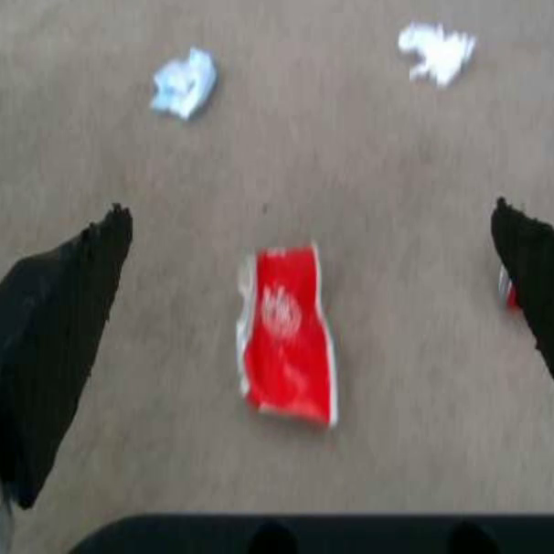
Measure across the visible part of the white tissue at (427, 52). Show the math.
Real size ≈ 10.6 cm
Opposite edges: (397, 45), (467, 62)
Size in pixels = √((467 - 397)² + (62 - 45)²) = 72 px
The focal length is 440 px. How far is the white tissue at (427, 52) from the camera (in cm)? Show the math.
Depth = focal length · real size / size in pixels = 440 · 10.6 / 72 = 64.8 cm
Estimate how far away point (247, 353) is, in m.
0.40
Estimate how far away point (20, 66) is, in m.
0.78
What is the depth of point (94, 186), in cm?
60.7
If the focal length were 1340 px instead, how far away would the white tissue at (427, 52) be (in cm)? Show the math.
Depth = focal length · real size / size in pixels = 1340 · 10.6 / 72 = 197.3 cm
